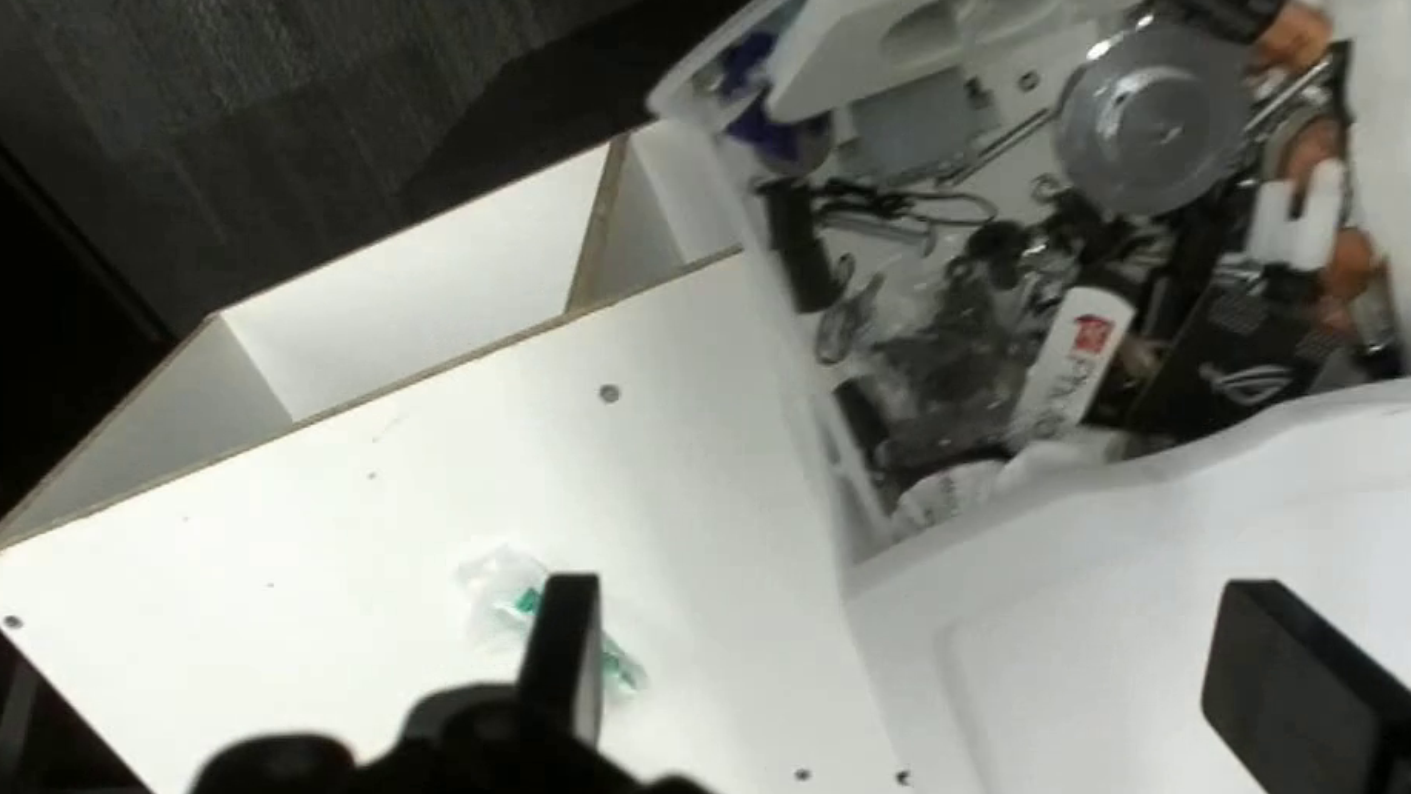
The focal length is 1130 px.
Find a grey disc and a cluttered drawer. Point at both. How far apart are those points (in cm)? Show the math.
Grey disc: at (1154, 100), depth ≈ 26.6 cm
Cluttered drawer: at (1160, 385), depth ≈ 29.9 cm
Difference in the image plane ≈ 6.4 cm
Depth difference = 29.9 - 26.6 = 3.3 cm
Total distance = sqrt(difference in the image plane^2 + depth difference^2) = sqrt(6.4^2 + 3.3^2) = 7.2 cm
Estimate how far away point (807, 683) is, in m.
0.520
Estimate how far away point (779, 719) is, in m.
0.531
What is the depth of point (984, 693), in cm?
30.3
